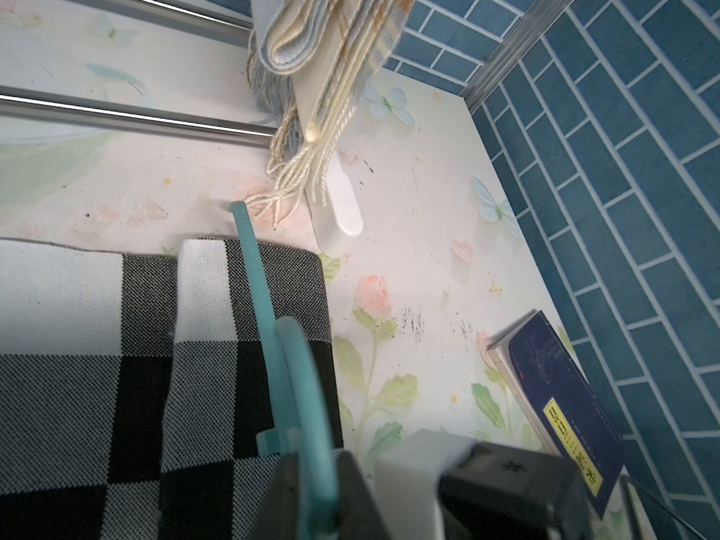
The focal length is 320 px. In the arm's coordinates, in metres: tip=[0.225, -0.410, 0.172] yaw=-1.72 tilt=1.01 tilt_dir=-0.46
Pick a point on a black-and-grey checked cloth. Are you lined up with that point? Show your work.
Black-and-grey checked cloth: at (58, 425)
Where the gripper would land, going straight down: (227, 453)
Gap right in the picture ~ -0.096 m
Gap up in the picture ~ 0.015 m
Picture right, in the arm's axes = (cos(yaw), sin(yaw)) = (cos(-1.72), sin(-1.72)) = (-0.149, -0.989)
Picture up, in the arm's axes = (-sin(yaw), cos(yaw)) = (0.989, -0.149)
Move = gap right * picture right + gap up * picture up = -0.096 * (-0.149, -0.989) + 0.015 * (0.989, -0.149) = (0.029, 0.093) m
New position = tip + move = (0.225, -0.410) + (0.029, 0.093) = (0.254, -0.317) m
Distance to move = sqrt(0.029**2 + 0.093**2) = 0.097 m
Lined up (within 0.02 m)? 0.097 >= 0.02, so no
